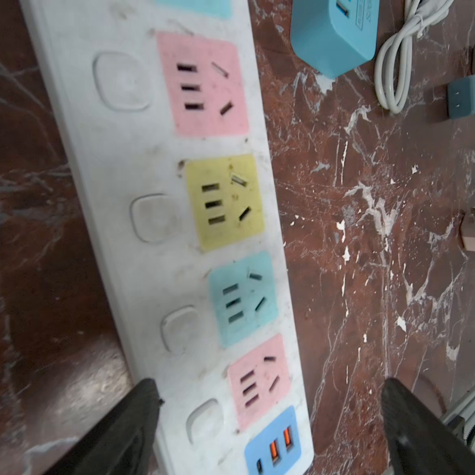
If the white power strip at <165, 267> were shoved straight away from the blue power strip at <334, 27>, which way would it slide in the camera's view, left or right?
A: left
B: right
A: left

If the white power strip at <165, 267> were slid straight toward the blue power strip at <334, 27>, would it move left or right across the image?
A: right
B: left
A: right

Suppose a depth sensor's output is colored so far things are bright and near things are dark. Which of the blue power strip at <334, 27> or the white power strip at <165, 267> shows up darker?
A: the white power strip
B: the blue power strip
A: the white power strip

